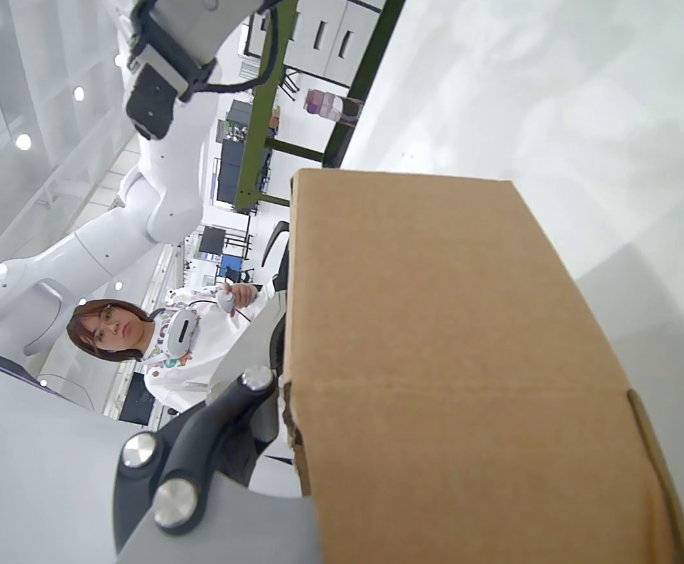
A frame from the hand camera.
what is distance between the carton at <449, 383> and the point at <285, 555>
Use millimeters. 44
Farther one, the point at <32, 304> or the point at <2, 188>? point at <2, 188>
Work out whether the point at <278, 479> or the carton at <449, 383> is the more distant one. point at <278, 479>
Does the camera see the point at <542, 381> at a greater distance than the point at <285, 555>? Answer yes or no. yes
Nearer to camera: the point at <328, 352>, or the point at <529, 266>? point at <328, 352>
